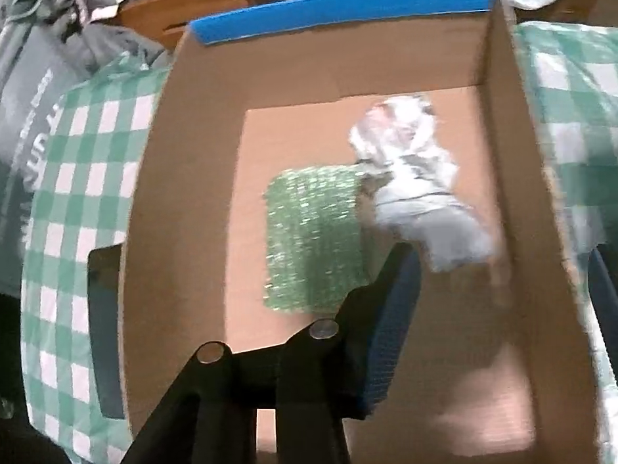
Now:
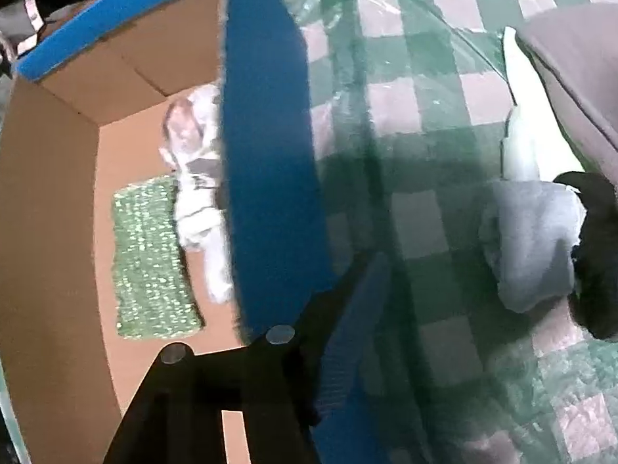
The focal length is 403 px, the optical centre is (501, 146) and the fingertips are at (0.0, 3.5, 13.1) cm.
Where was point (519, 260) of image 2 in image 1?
out of view
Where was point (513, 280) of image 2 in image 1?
out of view
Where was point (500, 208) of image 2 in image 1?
out of view
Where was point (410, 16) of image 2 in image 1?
[573, 76]
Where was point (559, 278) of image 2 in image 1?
out of view
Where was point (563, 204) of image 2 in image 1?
out of view
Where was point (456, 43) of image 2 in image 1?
[605, 103]
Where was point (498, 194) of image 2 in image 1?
out of view
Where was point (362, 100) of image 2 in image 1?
[548, 134]
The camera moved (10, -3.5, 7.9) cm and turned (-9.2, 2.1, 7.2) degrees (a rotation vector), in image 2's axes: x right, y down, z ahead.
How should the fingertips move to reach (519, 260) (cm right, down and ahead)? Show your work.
Match in image 1: out of view, so can't triangulate
Estimated depth ≈ 17.9 cm
Right of the camera = (x − centre x) × depth ÷ focal length = (519 − 501) × 17.9 ÷ 403 = 0.8 cm
Down from the camera = (y − centre y) × depth ÷ focal length = (260 − 146) × 17.9 ÷ 403 = 5.1 cm
Offset = (right, down, depth) − fingertips = (0.8, 5.1, 17.9) − (0.0, 3.5, 13.1) = (0.8, 1.6, 4.8) cm
Would the fingertips close on that exact spot? no
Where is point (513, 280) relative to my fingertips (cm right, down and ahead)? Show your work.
Match in image 1: out of view, so can't triangulate
Estimated depth ≈ 17.7 cm
Right of the camera ≈ 0.5 cm
Down from the camera ≈ 6.1 cm
Offset = (right, down, depth) − fingertips = (0.5, 6.1, 17.7) − (0.0, 3.5, 13.1) = (0.5, 2.6, 4.6) cm
Would the fingertips close on that exact spot? no
